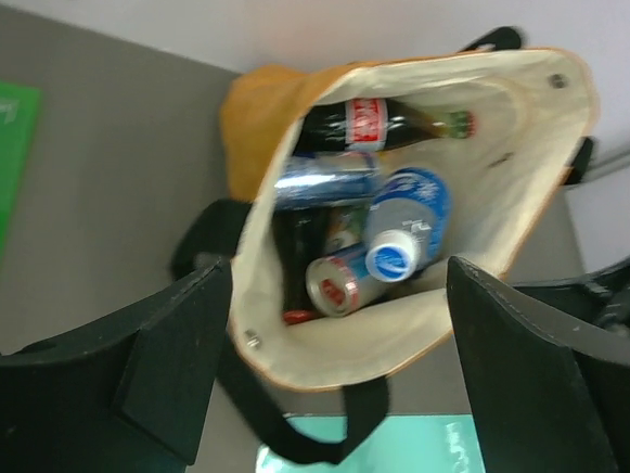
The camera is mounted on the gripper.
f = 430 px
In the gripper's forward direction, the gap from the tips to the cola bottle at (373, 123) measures 0.255 m.
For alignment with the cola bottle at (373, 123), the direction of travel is right.
